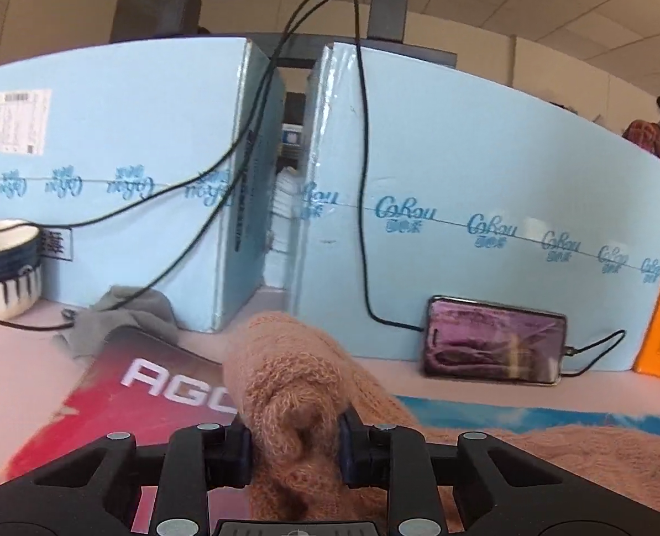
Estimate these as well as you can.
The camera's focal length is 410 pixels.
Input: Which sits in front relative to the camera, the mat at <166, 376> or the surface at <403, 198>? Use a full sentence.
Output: Looking at the mat at <166, 376> and the surface at <403, 198>, the camera sits closer to the mat at <166, 376>.
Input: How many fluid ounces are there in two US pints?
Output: 32 US fluid ounces
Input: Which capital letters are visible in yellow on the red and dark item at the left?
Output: The letters are white, reading "AGO"
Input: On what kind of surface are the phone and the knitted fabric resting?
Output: They are on a pale pink tabletop, partly covered by mats.
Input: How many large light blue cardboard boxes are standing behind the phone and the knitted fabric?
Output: Two boxes
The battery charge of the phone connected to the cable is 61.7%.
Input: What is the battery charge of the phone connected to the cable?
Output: 61.7%
